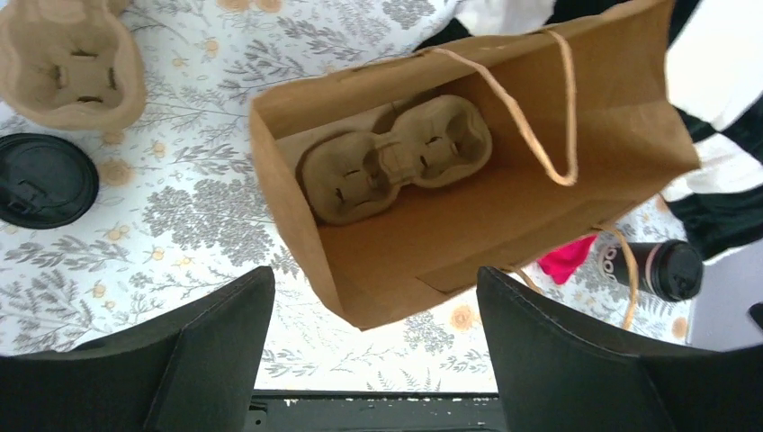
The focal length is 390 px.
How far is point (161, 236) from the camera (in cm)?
43.3
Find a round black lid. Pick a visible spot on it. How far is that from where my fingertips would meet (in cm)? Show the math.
Where the fingertips would meet: pixel (377, 269), depth ~ 14.9 cm
Round black lid: pixel (49, 173), depth ~ 37.9 cm
Forward = object depth - fingertip depth = 37.9 - 14.9 = 23.0 cm
Right of the fingertips ~ -32.9 cm
Down from the fingertips ~ -6.5 cm
Total distance = sqrt(forward**2 + right**2 + down**2) = sqrt(23.0**2 + (-32.9)**2 + (-6.5)**2) = 40.7 cm
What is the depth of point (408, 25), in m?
0.518
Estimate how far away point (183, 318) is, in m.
0.091
